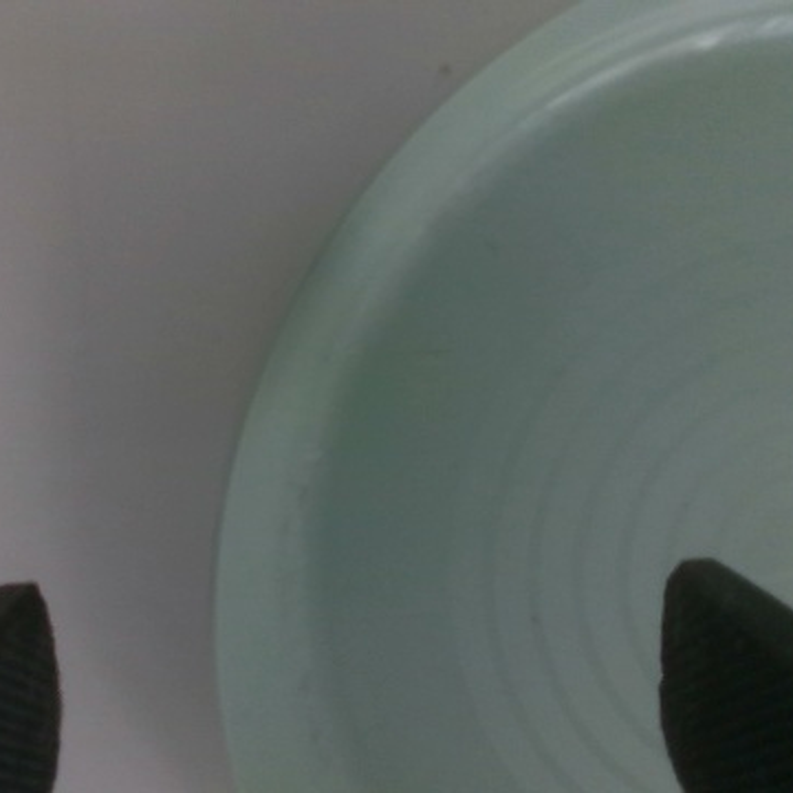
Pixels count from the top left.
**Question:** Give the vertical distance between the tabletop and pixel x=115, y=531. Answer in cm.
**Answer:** 0.0

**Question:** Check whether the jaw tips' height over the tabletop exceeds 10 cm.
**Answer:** no

